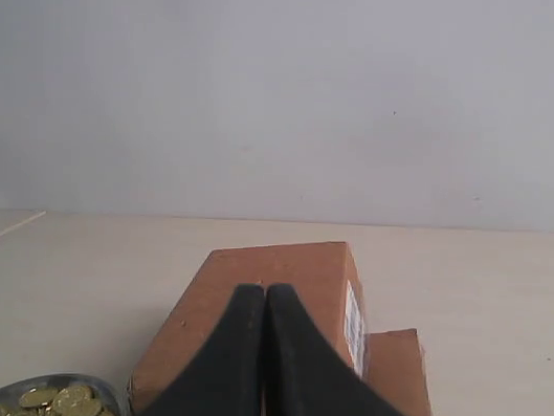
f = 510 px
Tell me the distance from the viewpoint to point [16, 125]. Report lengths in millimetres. ~1038 millimetres
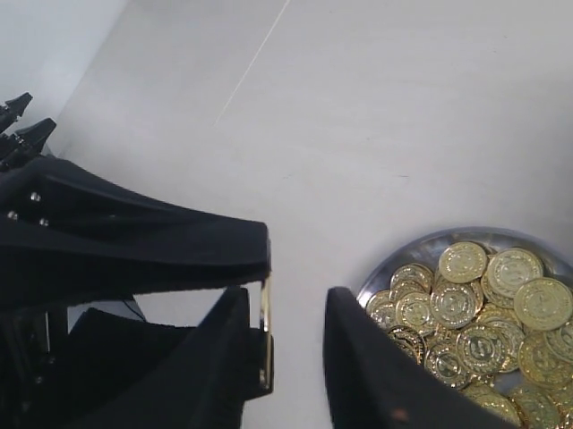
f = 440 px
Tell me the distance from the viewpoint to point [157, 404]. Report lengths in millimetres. ~65 millimetres
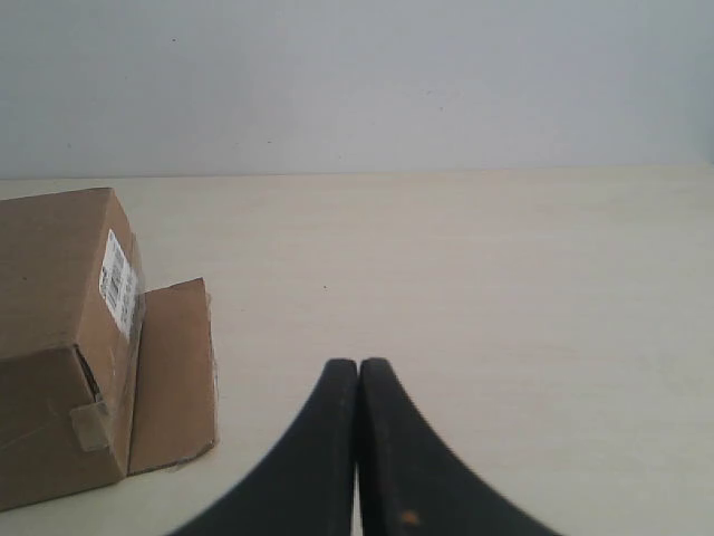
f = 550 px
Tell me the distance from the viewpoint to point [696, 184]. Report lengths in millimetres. ~670 millimetres
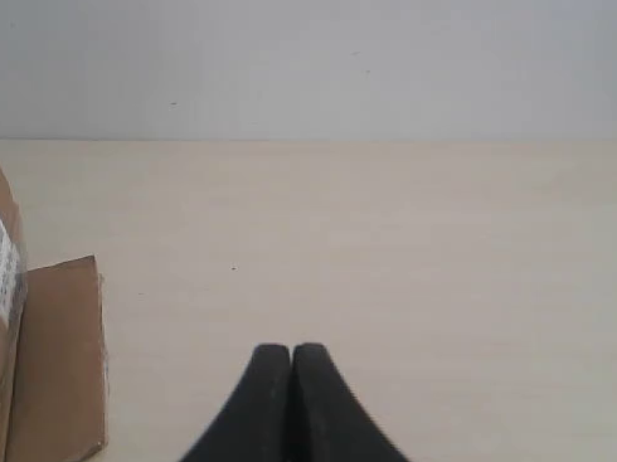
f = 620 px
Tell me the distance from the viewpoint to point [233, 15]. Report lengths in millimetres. ~638 millimetres
